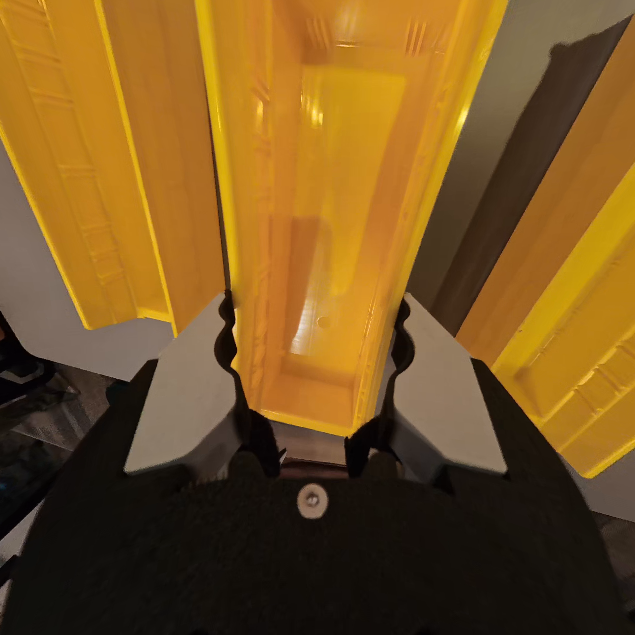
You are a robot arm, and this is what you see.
Please tell me the depth of the spot at 467,5 as seen from the camera. Use a full sentence. -> Looking through the camera, the spot at 467,5 is about 101mm away.
What is the distance between the camera and the spot at 287,400? Tell me briefly. -> The camera is separated from the spot at 287,400 by 254mm.
Let me check the distance from the spot at 102,210 to the spot at 287,400. Use a full sentence. -> The distance separating the spot at 102,210 and the spot at 287,400 is roughly 244mm.
How far apart are the spot at 218,230 and the spot at 384,58 in real space, point to point? Use a full sentence. -> The spot at 218,230 and the spot at 384,58 sit about 199mm from each other.
Determine whether the spot at 384,58 or the spot at 508,105 is closer to the camera. Use a full sentence. -> Of the spot at 384,58 and the spot at 508,105, the shallower in depth is the spot at 384,58.
At what distance from the camera does the spot at 102,210 appear? Use a full sentence. -> The camera sees the spot at 102,210 at a depth of 242mm.
Distance between the spot at 582,633 and the spot at 508,105 please
Use a full sentence. -> Between the spot at 582,633 and the spot at 508,105, the distance is 261mm.
How far is the spot at 582,633 from where the picture was taken? Use a full sentence. -> Relative to the camera, the spot at 582,633 sits at a depth of 38mm.
